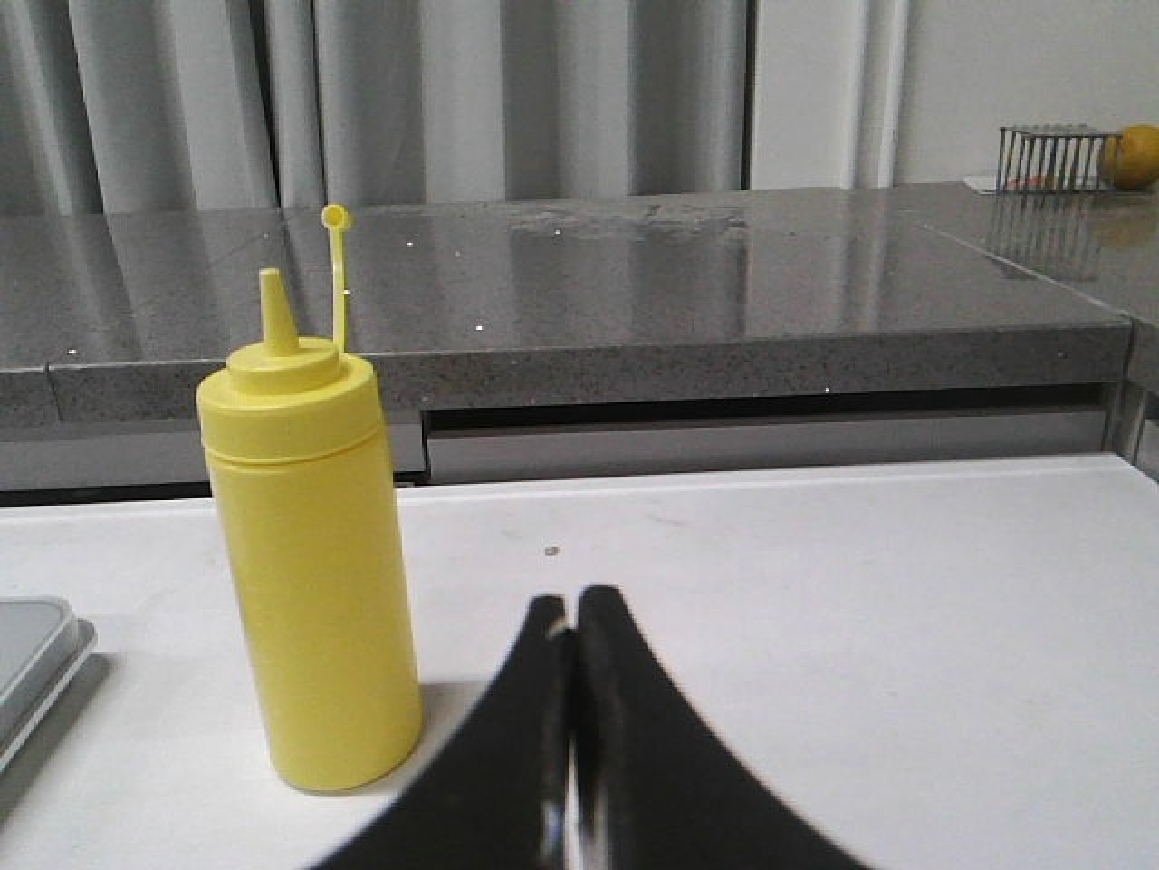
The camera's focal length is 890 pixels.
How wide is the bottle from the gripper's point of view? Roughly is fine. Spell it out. six centimetres
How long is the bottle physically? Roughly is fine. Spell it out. twenty centimetres
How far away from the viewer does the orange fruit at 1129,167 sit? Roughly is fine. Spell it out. one hundred one centimetres
